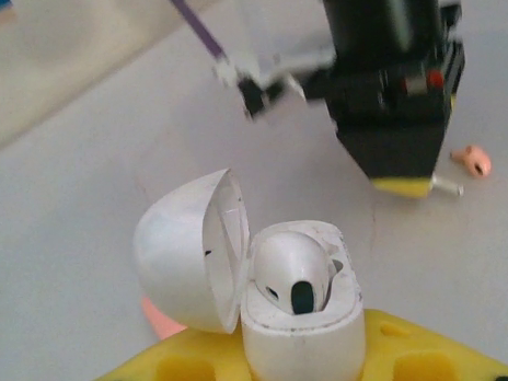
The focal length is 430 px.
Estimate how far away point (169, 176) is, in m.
0.380
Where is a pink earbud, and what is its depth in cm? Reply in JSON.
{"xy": [474, 159], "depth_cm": 27.7}
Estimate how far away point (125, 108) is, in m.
0.515
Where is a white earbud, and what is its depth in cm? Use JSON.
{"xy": [295, 268], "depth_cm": 6.6}
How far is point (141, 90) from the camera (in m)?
0.543
